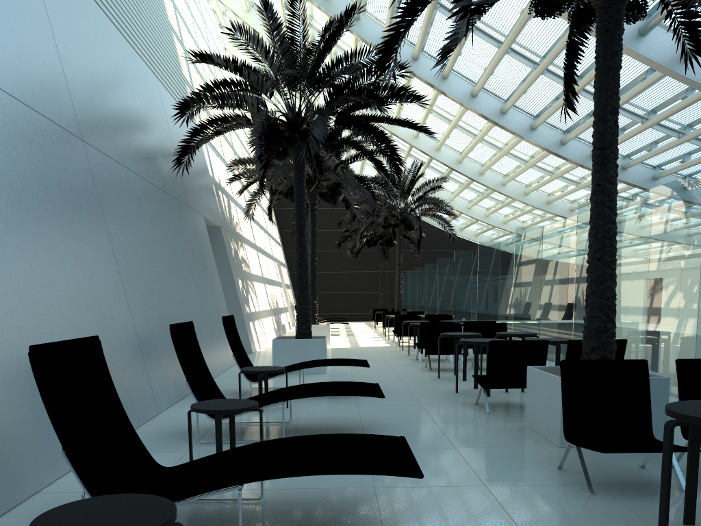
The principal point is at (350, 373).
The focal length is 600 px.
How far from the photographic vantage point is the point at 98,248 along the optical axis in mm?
6580

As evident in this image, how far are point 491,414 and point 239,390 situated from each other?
123 inches

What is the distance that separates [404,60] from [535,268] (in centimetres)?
899

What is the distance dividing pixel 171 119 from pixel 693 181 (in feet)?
32.1

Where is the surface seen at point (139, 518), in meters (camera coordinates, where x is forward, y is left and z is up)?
(2.39, 0.85, -0.58)

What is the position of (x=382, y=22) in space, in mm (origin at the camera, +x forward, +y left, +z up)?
(16495, -880, 9701)

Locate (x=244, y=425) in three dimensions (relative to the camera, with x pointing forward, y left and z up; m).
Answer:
(6.58, 1.17, -0.57)

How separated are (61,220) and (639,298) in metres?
6.61

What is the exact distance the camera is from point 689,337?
636 centimetres

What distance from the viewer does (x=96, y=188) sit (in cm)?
695

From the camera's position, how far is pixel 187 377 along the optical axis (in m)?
5.68

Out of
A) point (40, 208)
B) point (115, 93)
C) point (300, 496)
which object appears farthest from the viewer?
point (115, 93)

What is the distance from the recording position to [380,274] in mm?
32698

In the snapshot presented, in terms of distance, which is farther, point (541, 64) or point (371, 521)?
point (541, 64)

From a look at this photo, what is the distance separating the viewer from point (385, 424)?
6.59m

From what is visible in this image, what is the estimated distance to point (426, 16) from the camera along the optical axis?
46.2 ft

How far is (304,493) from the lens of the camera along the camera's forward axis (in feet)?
14.0

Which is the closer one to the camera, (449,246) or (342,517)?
(342,517)

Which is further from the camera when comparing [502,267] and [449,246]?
[449,246]

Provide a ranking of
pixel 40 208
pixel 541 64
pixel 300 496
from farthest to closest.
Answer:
pixel 541 64
pixel 40 208
pixel 300 496

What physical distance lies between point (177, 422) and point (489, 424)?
3.48 meters

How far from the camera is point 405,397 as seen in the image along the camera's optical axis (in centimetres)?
836

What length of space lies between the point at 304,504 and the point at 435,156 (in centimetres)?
2116
